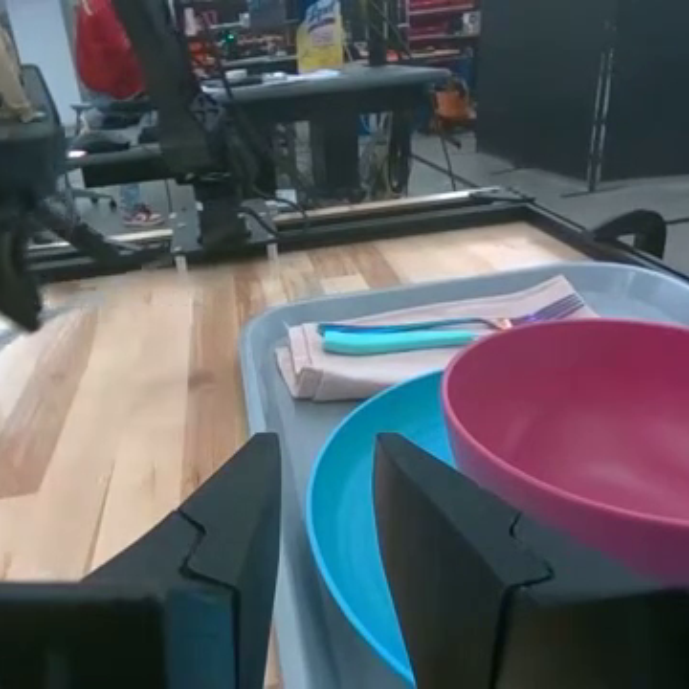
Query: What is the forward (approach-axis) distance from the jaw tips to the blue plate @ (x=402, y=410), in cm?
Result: Still 22.9 centimeters.
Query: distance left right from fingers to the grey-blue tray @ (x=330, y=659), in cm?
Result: Best guess: 1.5 centimeters to the right.
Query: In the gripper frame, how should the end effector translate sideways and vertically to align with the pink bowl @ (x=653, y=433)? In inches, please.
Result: The sideways and vertical offset from the gripper's axis to the pink bowl @ (x=653, y=433) is 7.0 inches to the right and 3.4 inches down.
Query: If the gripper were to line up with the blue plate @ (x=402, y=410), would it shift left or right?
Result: Right, judging by the image.
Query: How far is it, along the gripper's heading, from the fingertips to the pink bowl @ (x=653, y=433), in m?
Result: Close to 0.170 meters.
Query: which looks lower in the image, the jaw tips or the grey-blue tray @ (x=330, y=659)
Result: The grey-blue tray @ (x=330, y=659) is lower in the image.
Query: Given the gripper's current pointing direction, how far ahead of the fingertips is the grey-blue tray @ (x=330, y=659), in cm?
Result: 8.9 centimeters along the approach axis.
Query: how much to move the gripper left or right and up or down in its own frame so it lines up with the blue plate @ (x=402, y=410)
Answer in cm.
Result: Move the gripper 6.8 centimeters to the right and 10.4 centimeters down.
